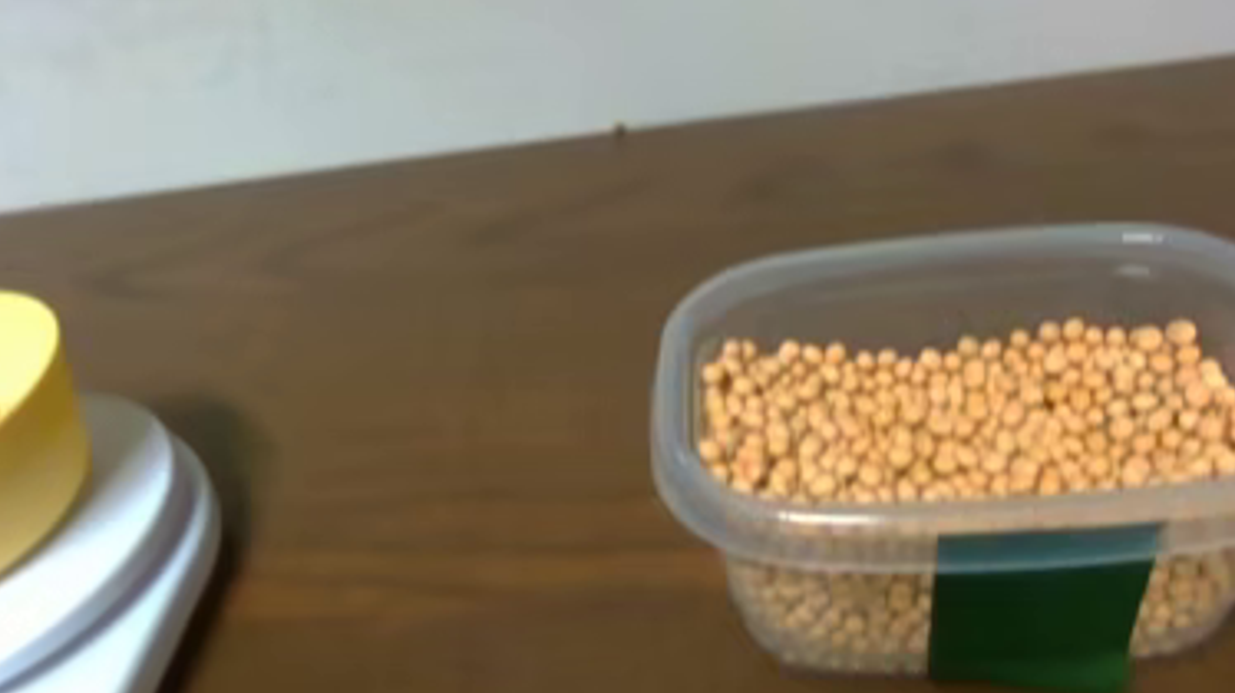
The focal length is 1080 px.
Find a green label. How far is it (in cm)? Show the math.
Pixel: (1028, 625)
Edges: (936, 596), (1137, 612)
Apparent span = √((1137 − 936)² + (612 − 596)²) = 202 px
Physical span ≈ 4.7 cm
Depth = focal length × physical span / apparent span = 1080 × 4.7 / 202 = 25.1 cm
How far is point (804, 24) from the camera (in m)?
0.54
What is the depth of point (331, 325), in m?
0.47
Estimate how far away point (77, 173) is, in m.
0.61
